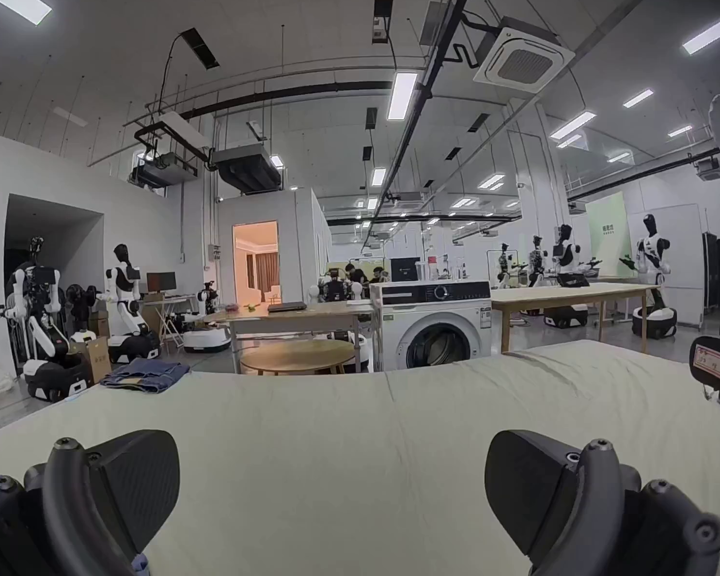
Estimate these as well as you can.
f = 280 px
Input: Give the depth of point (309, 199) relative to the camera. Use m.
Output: 6.247m
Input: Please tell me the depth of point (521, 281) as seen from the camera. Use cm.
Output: 606.8cm
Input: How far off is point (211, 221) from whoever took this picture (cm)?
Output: 571.5cm
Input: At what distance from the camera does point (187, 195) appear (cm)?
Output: 523.7cm
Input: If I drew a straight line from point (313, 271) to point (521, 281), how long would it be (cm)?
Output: 501.3cm
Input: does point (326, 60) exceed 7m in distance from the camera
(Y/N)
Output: N
